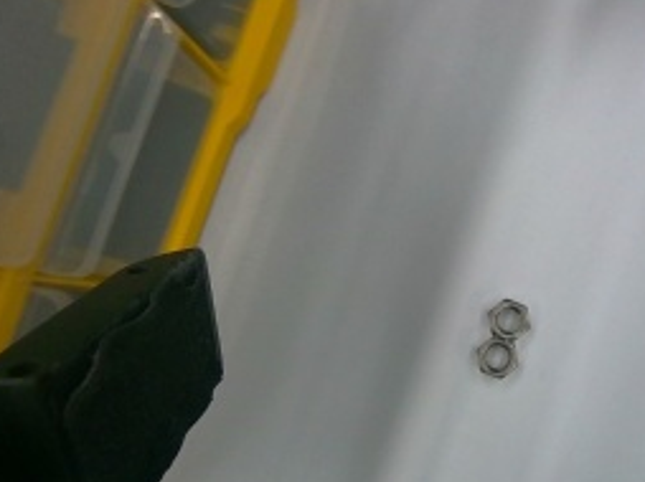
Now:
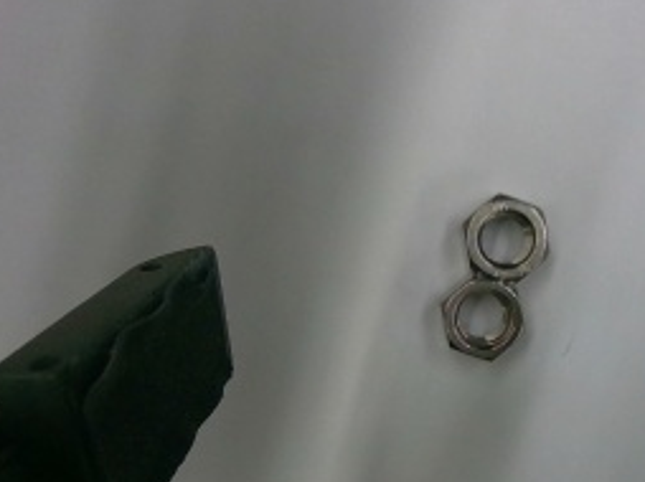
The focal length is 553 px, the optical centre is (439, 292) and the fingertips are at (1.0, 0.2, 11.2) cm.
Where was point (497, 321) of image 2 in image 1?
[505, 360]
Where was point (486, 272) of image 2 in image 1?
[499, 335]
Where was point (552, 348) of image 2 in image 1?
[534, 375]
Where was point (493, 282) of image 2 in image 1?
[502, 340]
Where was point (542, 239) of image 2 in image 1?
[526, 320]
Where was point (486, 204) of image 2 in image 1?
[500, 303]
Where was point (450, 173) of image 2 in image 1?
[484, 287]
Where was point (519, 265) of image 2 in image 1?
[514, 332]
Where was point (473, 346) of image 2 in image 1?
[493, 371]
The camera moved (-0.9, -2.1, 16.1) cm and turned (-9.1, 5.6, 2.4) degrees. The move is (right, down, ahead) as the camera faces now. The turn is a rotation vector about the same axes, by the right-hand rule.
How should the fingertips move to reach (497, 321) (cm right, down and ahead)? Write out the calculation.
In image 1: (505, 360)
Lens distortion: small
With the camera's turn undone = (505, 360) rotated by (9.1, -5.6, -2.4) degrees = (451, 270)
Disparity in y = 270 - 321 = -51 px
Pixels from centre = 270 - 292 = -22 px
Depth = (focal length * move down - pixels from centre * move ahead) / disparity = (553 * (-2.1) - (-22) * 16.1) / (-51) = (-1161.3 - (-354.2)) / (-51) = -807.1 / (-51) = 15.8 cm
Right of the camera = (x - centre x) * depth / focal length = (497 - 439) * 15.8 / 553 = 1.7 cm
Down from the camera = (y - centre y) * depth / focal length = (321 - 292) * 15.8 / 553 = 0.8 cm
From the fingertips = (right, down, depth) - fingertips = (1.7, 0.8, 15.8) - (1.0, 0.2, 11.2) = (0.7, 0.6, 4.6) cm
Would closing now pinch that exact spot? no
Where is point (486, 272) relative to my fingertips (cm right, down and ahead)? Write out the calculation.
In image 1: (499, 335)
Lens distortion: small
With the camera's turn undone = (499, 335) rotated by (9.1, -5.6, -2.4) degrees = (445, 246)
Disparity in x = 445 - 486 = -41 px
Pixels from centre = 445 - 439 = 6 px
Depth = (focal length * move right - pixels from centre * move ahead) / disparity = (553 * (-0.9) - 6 * 16.1) / (-41) = (-497.7 - 96.6) / (-41) = -594.3 / (-41) = 14.5 cm
Right of the camera = (x - centre x) * depth / focal length = (486 - 439) * 14.5 / 553 = 1.2 cm
Down from the camera = (y - centre y) * depth / focal length = (272 - 292) * 14.5 / 553 = -0.5 cm
From the fingertips = (right, down, depth) - fingertips = (1.2, -0.5, 14.5) - (1.0, 0.2, 11.2) = (0.2, -0.7, 3.3) cm
Would closing now pinch that exact spot? no
